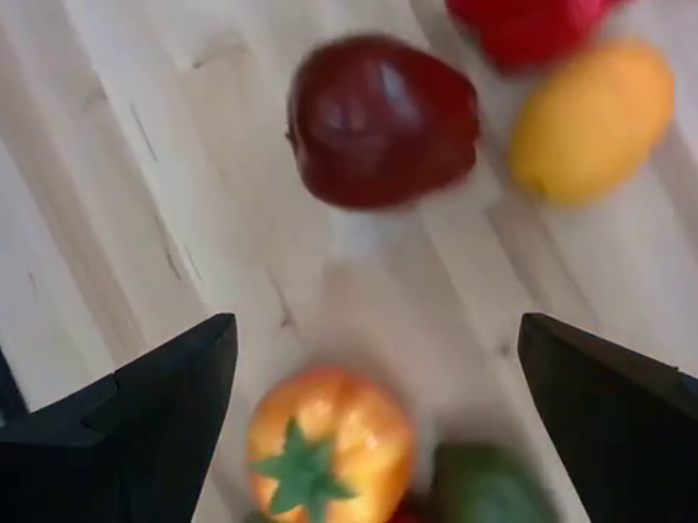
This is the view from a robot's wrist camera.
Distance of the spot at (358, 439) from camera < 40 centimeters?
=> Yes.
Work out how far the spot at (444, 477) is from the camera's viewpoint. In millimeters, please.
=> Close to 233 millimeters.
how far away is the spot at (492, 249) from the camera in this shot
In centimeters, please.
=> Roughly 25 centimeters from the viewpoint.
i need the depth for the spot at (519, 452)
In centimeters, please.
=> The camera is 25 centimeters from the spot at (519, 452).
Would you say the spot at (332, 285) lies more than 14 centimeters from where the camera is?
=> Yes.
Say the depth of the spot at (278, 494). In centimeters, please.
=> Roughly 21 centimeters from the viewpoint.
